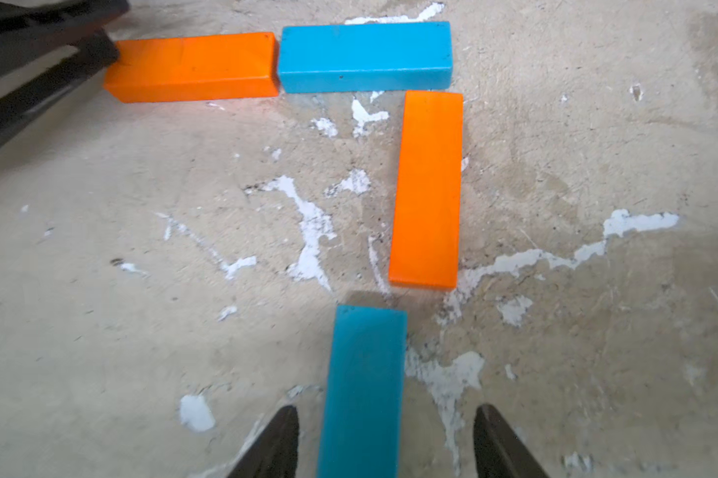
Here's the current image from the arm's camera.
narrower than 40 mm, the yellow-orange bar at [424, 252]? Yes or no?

yes

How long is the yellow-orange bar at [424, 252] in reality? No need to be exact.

approximately 89 mm

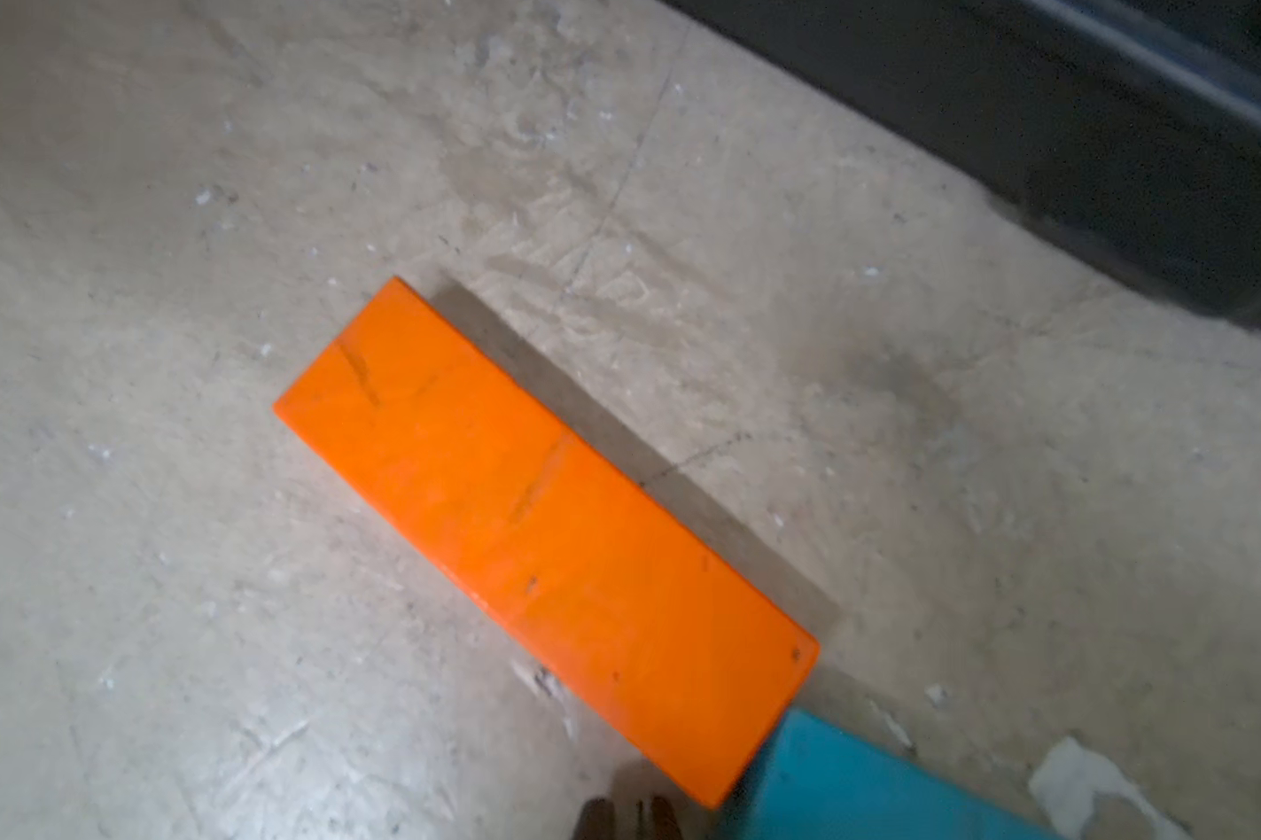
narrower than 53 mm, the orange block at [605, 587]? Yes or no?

yes

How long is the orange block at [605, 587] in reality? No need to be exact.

approximately 88 mm

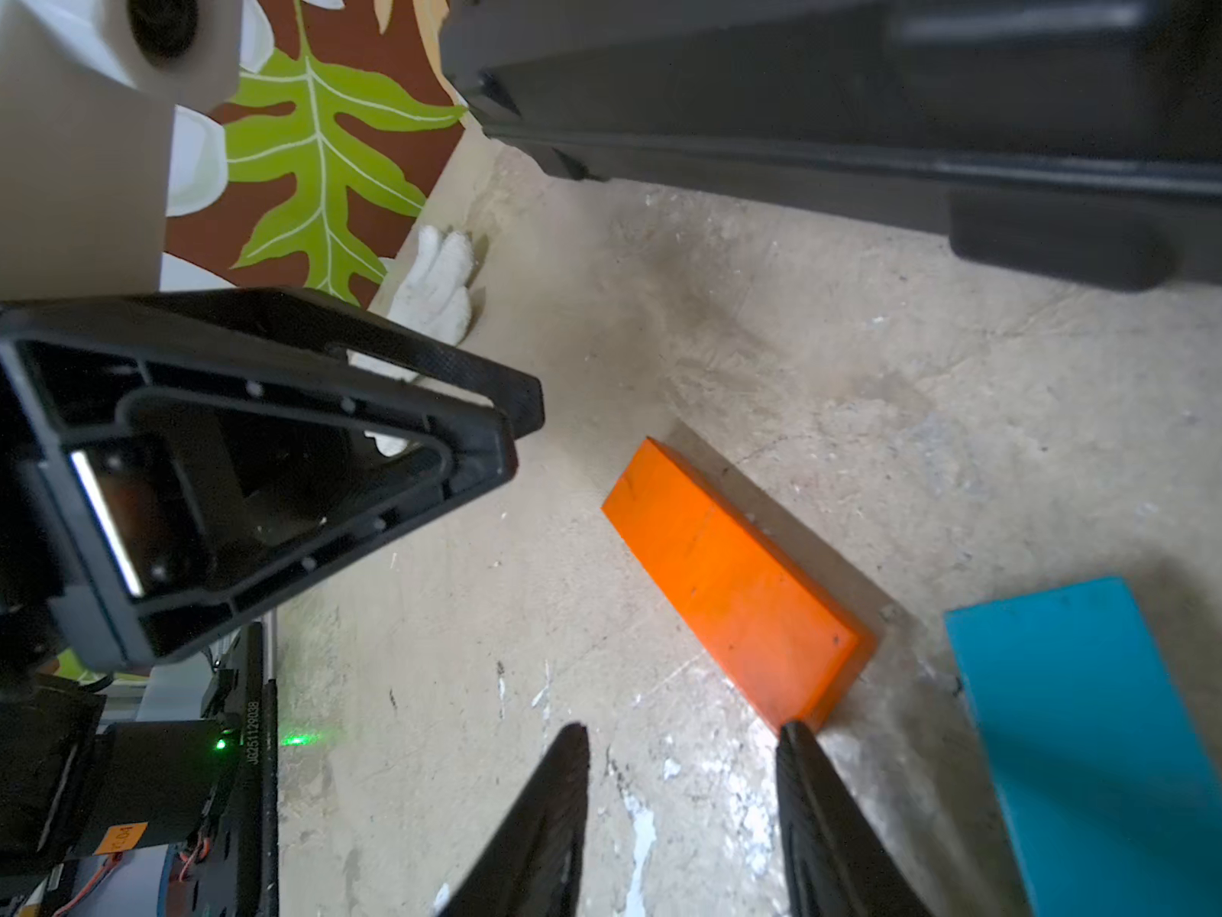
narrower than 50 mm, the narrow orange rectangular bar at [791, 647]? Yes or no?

yes

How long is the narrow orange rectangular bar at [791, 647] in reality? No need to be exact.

approximately 89 mm

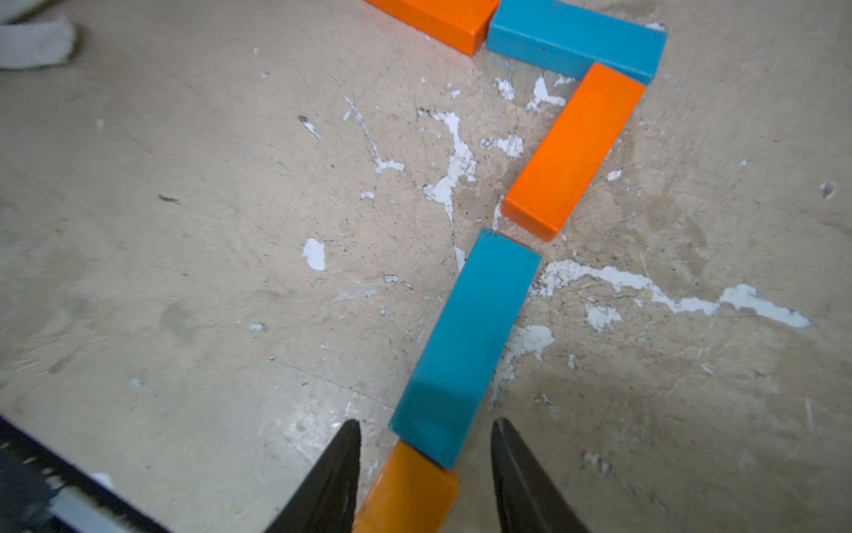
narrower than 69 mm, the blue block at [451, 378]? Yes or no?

yes

